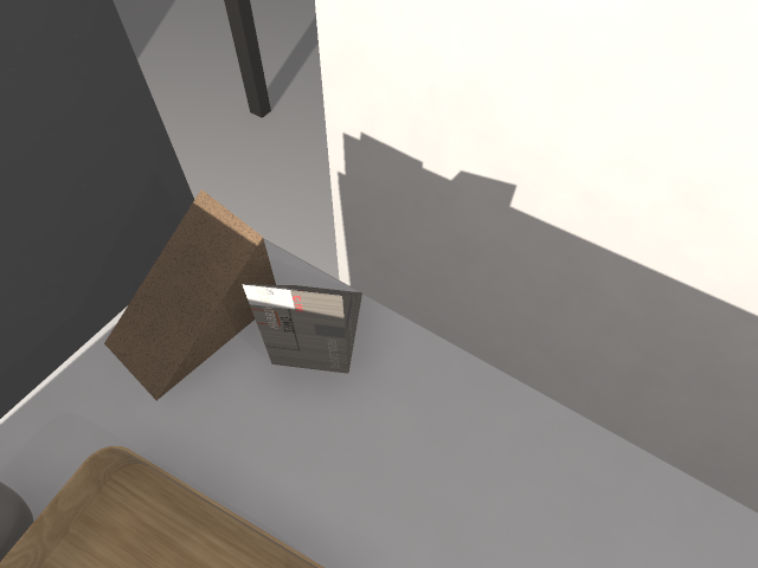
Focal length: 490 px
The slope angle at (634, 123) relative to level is 90 deg.
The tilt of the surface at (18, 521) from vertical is 6 deg.
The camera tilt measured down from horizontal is 55 deg.
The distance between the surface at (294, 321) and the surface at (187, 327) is 105 millimeters.
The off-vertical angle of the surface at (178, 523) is 90 deg.
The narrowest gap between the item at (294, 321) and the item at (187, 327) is 9 millimeters.
